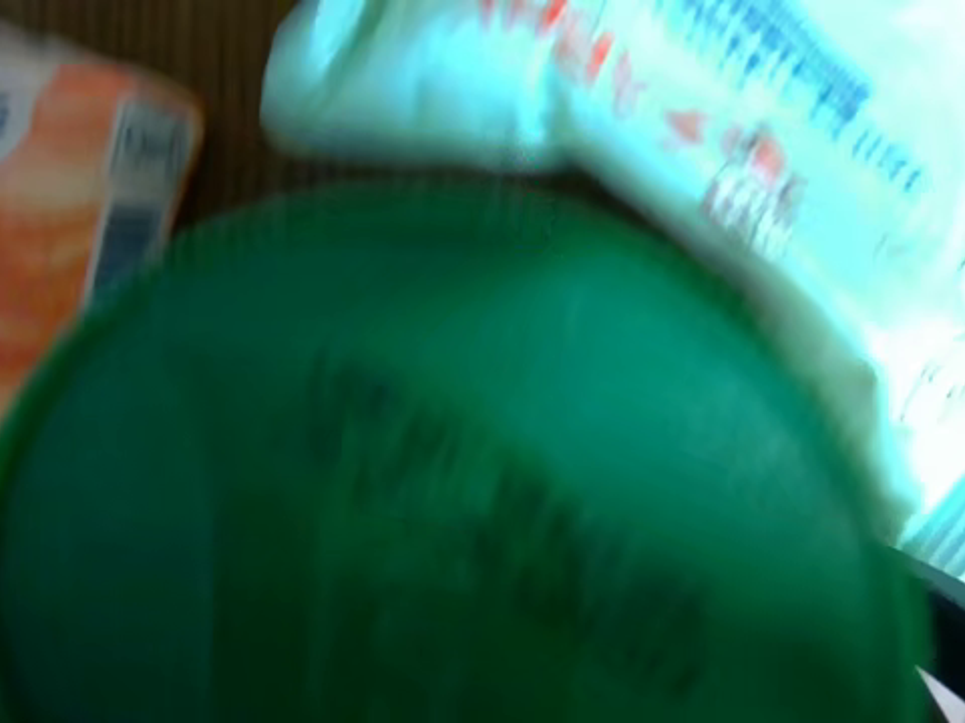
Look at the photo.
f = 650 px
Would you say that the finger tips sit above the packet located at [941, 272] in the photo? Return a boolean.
false
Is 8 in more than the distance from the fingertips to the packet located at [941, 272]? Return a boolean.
true
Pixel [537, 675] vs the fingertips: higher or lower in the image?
lower
